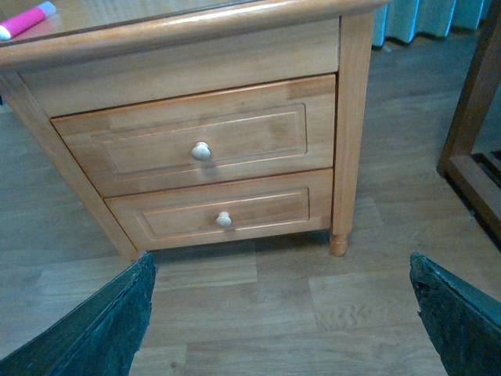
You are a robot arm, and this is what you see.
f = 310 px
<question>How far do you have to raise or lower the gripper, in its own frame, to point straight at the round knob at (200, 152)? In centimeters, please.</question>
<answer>10 cm down</answer>
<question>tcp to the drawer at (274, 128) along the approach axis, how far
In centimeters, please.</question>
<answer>34 cm</answer>
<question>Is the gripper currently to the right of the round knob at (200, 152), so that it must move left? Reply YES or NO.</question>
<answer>YES</answer>
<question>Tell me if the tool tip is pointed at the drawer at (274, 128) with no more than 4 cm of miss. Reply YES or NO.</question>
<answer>NO</answer>
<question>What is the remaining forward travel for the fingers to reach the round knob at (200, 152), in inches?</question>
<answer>13 in</answer>
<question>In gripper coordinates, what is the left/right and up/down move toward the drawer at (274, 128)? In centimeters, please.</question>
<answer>2 cm right, 7 cm down</answer>
